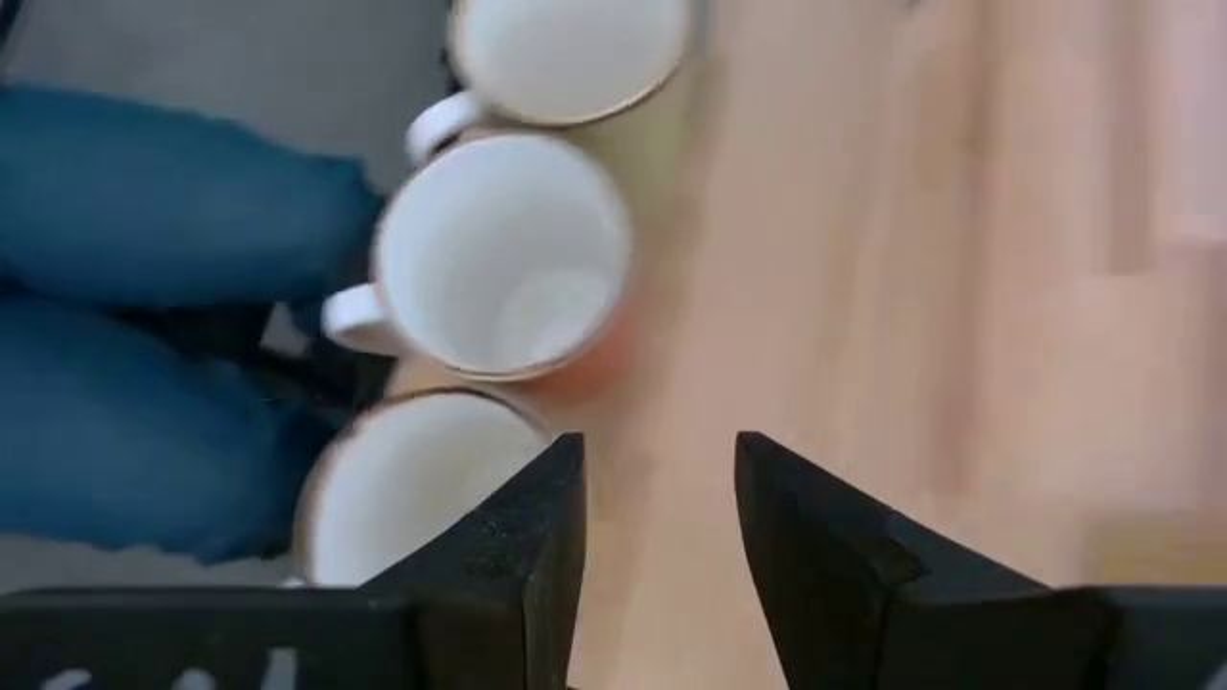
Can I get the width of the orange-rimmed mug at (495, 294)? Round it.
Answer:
9 cm
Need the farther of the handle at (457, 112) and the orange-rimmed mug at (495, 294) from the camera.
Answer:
the handle
